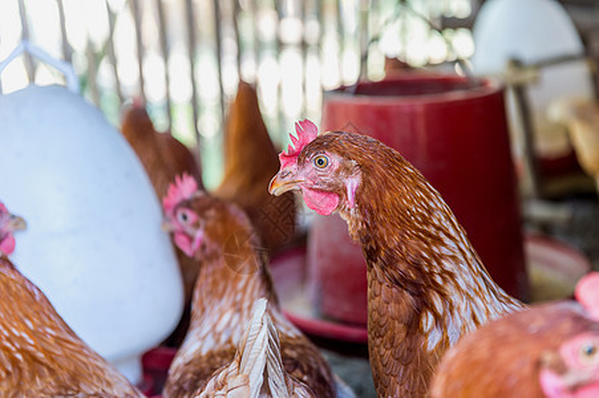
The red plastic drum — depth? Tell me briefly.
From where the picture was taken, the red plastic drum is about 152.2 cm away.
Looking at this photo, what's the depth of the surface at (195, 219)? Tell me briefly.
In this image, the depth of the surface at (195, 219) is roughly 141.9 cm.
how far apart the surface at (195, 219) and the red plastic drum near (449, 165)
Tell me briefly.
Straight-line distance, the surface at (195, 219) to the red plastic drum near (449, 165): 39.4 cm.
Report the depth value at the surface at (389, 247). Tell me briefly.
Looking through the camera, the surface at (389, 247) is about 107.3 cm away.
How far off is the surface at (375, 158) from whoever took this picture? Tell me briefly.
From where the picture was taken, the surface at (375, 158) is about 106.6 cm away.
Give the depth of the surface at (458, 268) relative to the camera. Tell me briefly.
The surface at (458, 268) sits 107.0 cm from the camera.
